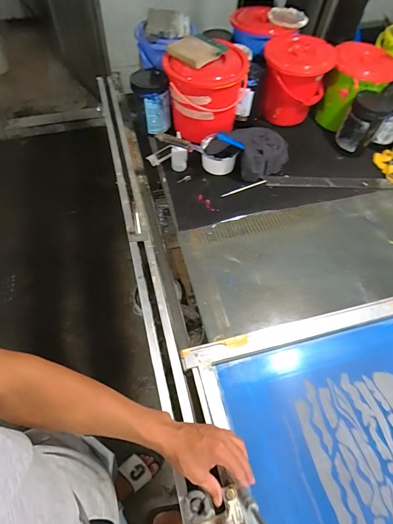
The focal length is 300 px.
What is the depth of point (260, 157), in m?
0.86
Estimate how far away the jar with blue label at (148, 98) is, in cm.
94.0
